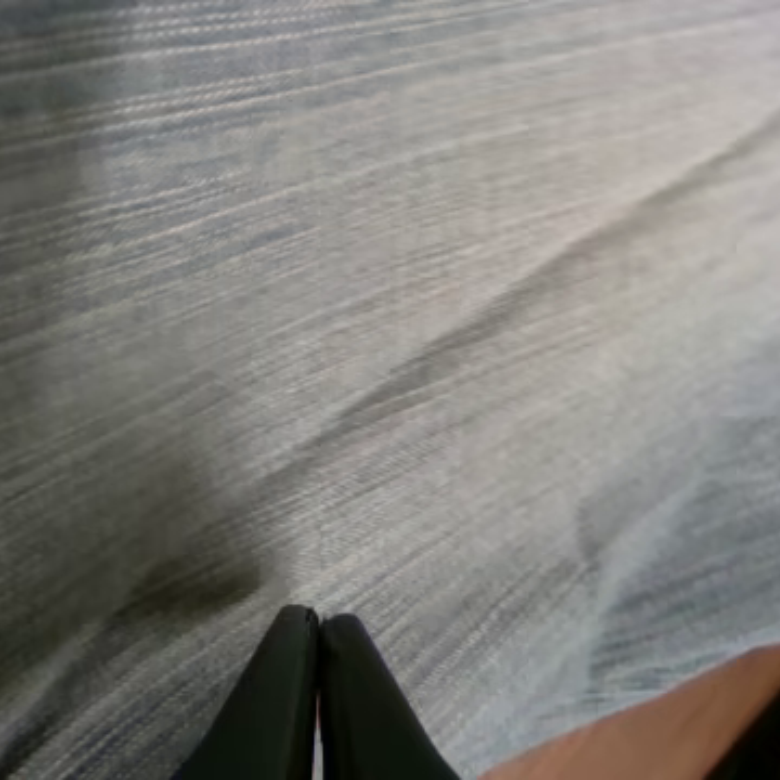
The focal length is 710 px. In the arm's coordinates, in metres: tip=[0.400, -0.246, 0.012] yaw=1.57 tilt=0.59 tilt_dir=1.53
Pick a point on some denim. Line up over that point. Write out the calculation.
Denim: at (276, 326)
Where the gripper would land: (254, 568)
Error right in the picture ~ 0.007 m
Error up in the picture ~ 0.037 m
Picture right, in the arm's axes = (cos(yaw), sin(yaw)) = (cos(1.57), sin(1.57)) = (0.001, 1.000)
Picture up, in the arm's axes = (-sin(yaw), cos(yaw)) = (-1.000, 0.001)
Move = error right * picture right + error up * picture up = 0.007 * (0.001, 1.000) + 0.037 * (-1.000, 0.001) = (-0.037, 0.007) m
Target = tip + move = (0.400, -0.246) + (-0.037, 0.007) = (0.363, -0.239) m
Distance to move = sqrt((-0.037)**2 + 0.007**2) = 0.038 m
Lined up already (within 0.02 m)? 0.038 >= 0.02, so no
